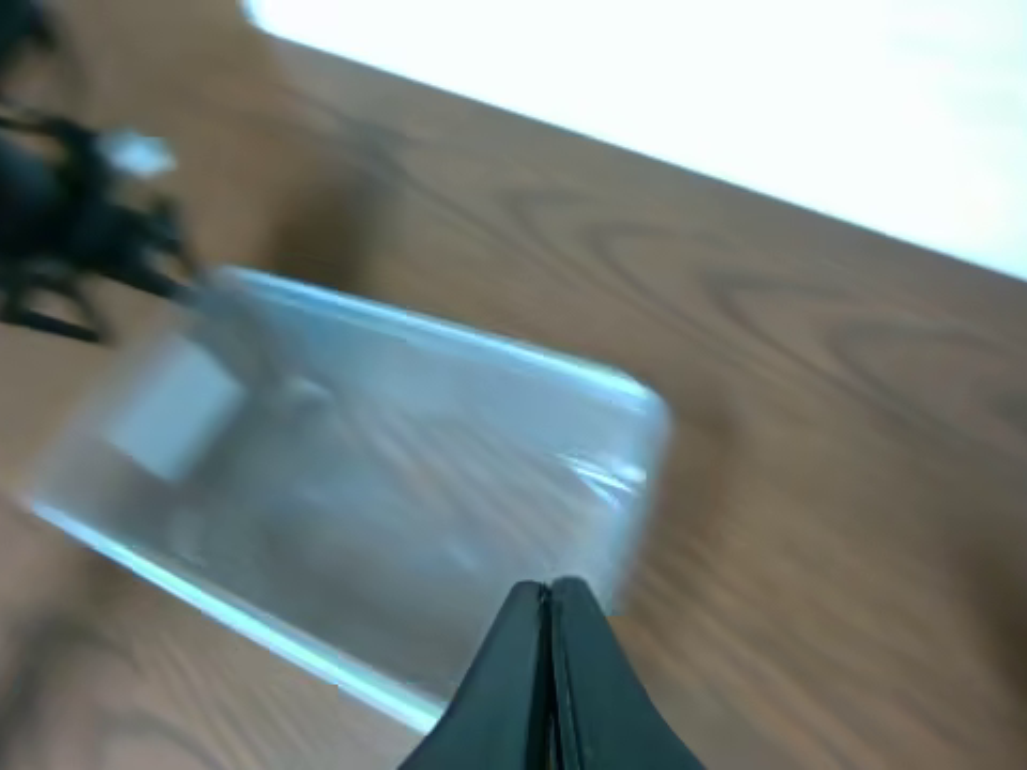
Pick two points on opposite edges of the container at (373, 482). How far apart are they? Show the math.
True size ≈ 24.6 cm
Opposite edges: (265, 645), (443, 321)
Size in pixels = √((443 - 265)² + (645 - 321)²) = 370 px
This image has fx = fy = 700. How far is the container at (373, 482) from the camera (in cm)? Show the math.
Depth = focal length · true size / size in pixels = 700 · 24.6 / 370 = 46.5 cm
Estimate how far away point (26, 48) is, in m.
0.390
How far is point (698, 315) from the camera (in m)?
0.490
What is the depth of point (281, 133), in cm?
72.5
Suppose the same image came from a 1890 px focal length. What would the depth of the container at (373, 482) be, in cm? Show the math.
Depth = focal length · true size / size in pixels = 1890 · 24.6 / 370 = 125.7 cm
